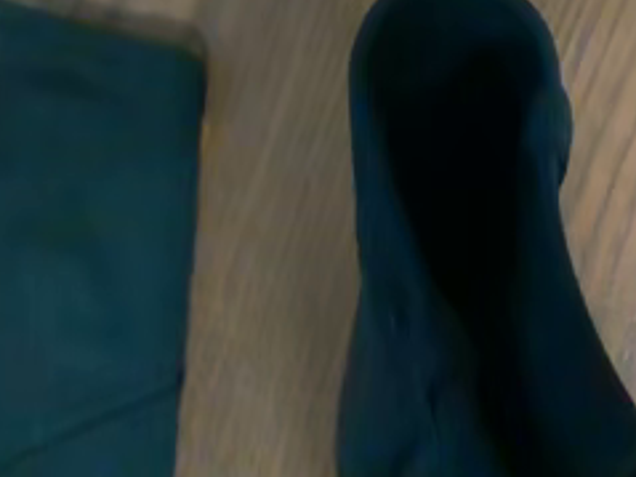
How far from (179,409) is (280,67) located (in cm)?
11.4

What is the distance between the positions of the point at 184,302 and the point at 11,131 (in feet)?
0.28

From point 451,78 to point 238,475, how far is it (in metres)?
0.14

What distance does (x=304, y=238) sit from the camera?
0.889 feet

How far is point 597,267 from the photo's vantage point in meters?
0.23

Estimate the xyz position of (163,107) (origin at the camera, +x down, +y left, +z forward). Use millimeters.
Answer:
(-41, 47, 291)

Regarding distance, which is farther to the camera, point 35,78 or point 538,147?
point 35,78

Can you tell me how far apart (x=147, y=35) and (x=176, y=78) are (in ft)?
0.06

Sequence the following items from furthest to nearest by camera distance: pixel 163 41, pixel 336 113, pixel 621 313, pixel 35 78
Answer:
pixel 35 78
pixel 163 41
pixel 336 113
pixel 621 313

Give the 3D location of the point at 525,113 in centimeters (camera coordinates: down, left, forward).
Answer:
(-3.5, -5.7, 23.3)

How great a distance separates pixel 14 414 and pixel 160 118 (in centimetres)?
11.6

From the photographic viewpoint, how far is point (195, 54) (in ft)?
0.94

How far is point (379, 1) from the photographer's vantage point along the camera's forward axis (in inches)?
10.00

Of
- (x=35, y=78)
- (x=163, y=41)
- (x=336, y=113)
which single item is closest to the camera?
(x=336, y=113)

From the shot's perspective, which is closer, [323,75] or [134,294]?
[323,75]

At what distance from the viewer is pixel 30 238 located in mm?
317

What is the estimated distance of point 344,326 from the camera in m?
0.27

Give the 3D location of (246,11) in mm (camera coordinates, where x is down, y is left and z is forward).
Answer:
(-70, 21, 276)

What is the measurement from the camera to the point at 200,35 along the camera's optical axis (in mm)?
284

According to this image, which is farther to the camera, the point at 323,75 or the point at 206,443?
the point at 206,443

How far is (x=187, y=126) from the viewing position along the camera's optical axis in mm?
288

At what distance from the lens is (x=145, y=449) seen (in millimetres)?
302

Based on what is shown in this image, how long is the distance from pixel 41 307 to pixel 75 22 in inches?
3.76
